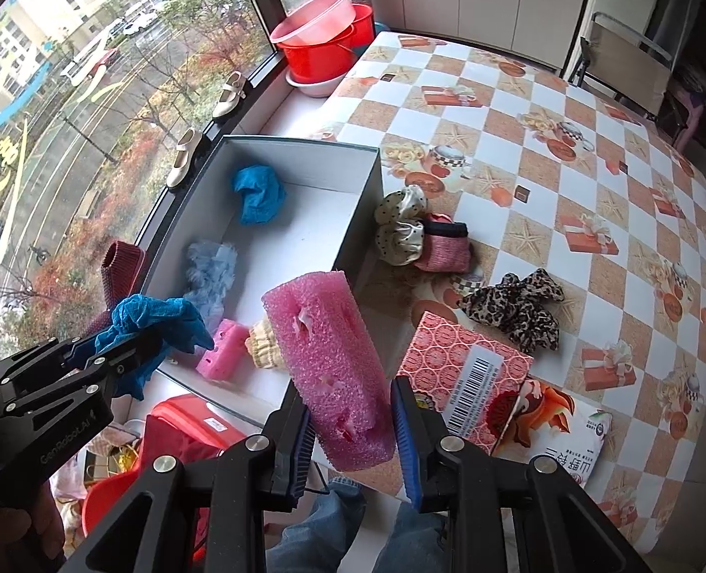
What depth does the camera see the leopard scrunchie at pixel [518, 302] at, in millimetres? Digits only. 300
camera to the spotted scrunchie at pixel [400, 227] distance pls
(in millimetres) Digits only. 314
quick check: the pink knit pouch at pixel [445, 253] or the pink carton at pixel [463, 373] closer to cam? pink carton
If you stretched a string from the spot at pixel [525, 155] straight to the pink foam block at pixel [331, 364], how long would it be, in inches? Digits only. 17.3
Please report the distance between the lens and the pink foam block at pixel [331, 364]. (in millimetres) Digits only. 92
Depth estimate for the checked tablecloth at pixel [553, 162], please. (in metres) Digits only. 0.363
